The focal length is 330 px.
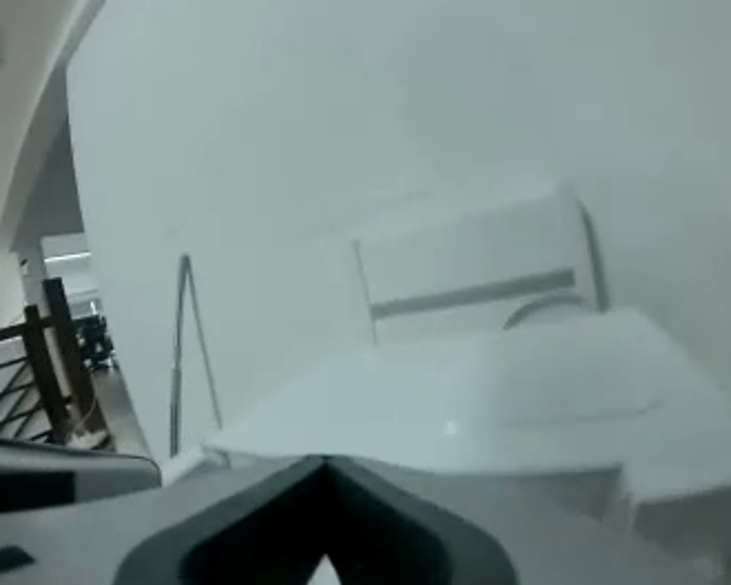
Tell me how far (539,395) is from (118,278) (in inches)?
50.43

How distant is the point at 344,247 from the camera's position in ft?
1.877

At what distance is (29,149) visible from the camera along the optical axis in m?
1.454

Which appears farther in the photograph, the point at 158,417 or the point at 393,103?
the point at 158,417

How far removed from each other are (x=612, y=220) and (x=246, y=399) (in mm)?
834

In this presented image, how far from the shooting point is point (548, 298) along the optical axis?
42.8cm

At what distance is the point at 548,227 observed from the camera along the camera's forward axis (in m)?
0.412

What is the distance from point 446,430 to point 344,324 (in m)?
0.390

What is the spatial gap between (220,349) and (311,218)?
1.444ft

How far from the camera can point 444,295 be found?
1.610ft

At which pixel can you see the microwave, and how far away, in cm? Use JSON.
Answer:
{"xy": [472, 262], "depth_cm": 46.3}

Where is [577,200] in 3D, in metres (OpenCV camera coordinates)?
(0.275, -0.116, 0.392)

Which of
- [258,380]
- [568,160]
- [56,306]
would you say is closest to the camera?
[568,160]

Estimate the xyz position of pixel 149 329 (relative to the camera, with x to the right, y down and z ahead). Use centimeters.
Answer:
(-70.5, 12.4, 96.4)

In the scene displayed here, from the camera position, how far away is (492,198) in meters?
0.462

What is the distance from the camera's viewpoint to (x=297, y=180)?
1.971ft

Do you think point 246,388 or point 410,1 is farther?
point 246,388

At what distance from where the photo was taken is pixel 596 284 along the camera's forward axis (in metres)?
0.407
